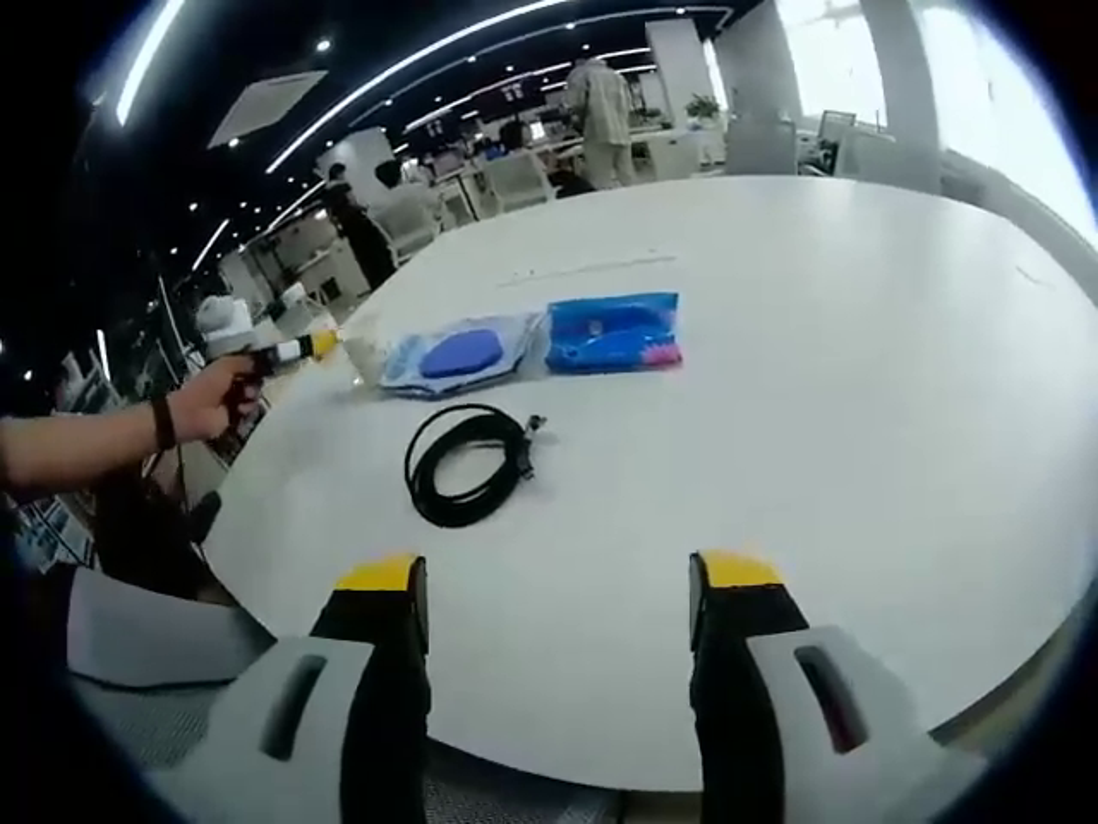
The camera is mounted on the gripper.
From one end to the other, the blue pouch at [623, 333] is roughly 12cm.
The blue disc at [474, 351] has a depth from the camera of 40cm.
The blue pouch at [623, 333] appears at a camera distance of 34cm.
The estimated distance from the blue disc at [474, 351] to the blue pouch at [623, 333] is 17cm.
